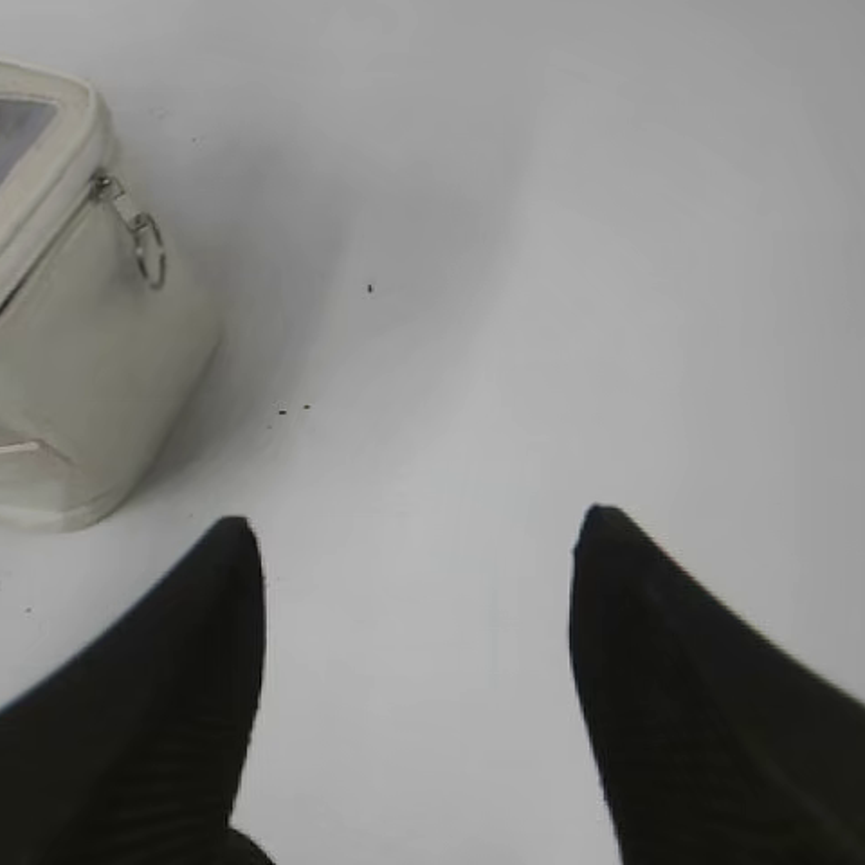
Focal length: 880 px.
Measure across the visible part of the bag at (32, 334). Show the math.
True size ≈ 18.6 cm
Edge pixels: (32, 69), (32, 530)
Size in pixels = 530 - 69 = 461 px
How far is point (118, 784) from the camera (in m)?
0.067
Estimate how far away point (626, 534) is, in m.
0.110
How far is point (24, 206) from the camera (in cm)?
28.6
